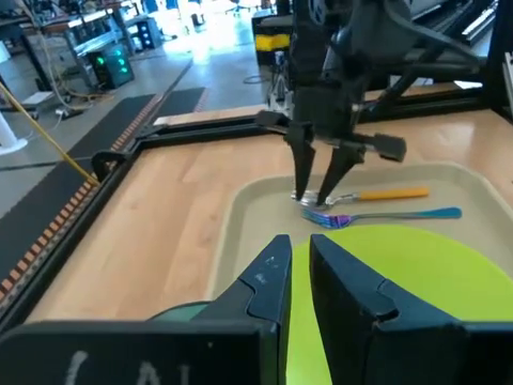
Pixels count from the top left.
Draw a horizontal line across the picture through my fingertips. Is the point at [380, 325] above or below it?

below

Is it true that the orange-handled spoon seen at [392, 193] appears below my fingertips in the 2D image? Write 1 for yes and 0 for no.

0

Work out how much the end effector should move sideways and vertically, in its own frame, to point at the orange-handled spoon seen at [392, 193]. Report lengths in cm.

right 17 cm, down 11 cm

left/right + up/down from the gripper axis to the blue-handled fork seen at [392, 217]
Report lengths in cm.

right 16 cm, down 13 cm

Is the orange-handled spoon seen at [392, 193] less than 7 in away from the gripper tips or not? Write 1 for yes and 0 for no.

0

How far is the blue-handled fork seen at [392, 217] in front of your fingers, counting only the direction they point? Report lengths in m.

0.33 m

